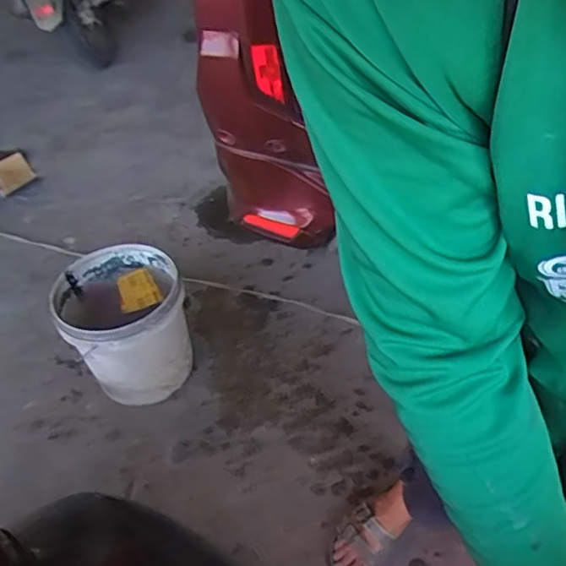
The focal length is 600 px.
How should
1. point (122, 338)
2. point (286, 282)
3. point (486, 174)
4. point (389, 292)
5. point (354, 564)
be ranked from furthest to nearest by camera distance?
point (286, 282)
point (122, 338)
point (354, 564)
point (389, 292)
point (486, 174)

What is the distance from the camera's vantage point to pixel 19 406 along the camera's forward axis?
153.6cm

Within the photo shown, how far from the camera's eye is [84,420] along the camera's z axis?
1.50 meters

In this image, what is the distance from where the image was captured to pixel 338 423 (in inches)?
56.24

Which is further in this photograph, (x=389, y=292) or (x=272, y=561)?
(x=272, y=561)

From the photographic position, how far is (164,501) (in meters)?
1.31

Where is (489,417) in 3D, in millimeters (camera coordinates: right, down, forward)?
(126, 82, 366)

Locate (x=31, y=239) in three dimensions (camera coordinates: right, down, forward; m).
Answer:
(-0.841, -0.146, 2.010)

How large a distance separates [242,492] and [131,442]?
1.029 feet

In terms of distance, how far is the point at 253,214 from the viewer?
4.232 feet

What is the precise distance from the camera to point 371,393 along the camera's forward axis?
4.805 feet

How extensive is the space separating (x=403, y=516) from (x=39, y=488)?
2.628 ft

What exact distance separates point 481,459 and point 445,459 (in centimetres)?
2.2

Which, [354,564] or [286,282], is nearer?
[354,564]

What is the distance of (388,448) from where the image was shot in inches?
53.69

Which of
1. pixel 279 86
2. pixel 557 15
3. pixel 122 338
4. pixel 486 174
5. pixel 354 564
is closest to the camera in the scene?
pixel 557 15

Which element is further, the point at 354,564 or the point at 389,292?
the point at 354,564

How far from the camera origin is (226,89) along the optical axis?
1084mm

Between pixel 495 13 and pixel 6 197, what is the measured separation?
226.5 centimetres

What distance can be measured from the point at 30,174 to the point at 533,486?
2.30 meters

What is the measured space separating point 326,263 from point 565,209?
1.52 meters

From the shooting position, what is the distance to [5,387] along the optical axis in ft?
5.17

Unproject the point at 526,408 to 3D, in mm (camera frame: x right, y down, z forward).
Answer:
(151, 78, 372)
